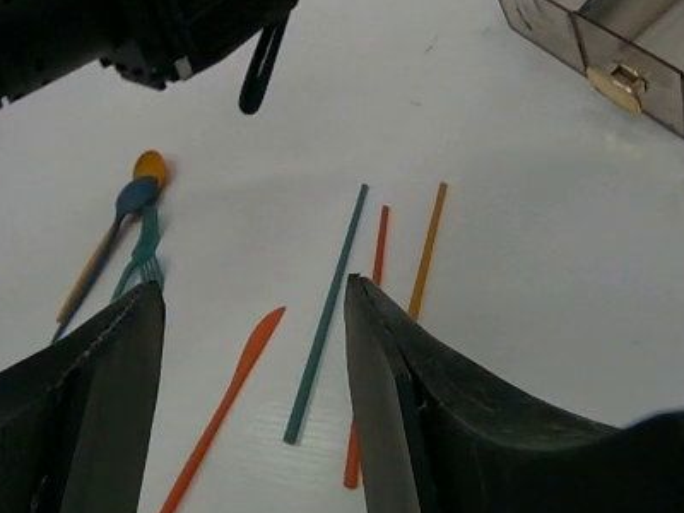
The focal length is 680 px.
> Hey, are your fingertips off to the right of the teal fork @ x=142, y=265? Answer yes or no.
Yes
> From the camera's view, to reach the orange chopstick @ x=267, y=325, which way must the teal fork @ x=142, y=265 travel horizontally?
Right
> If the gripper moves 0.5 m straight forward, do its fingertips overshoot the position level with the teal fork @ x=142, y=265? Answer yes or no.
Yes
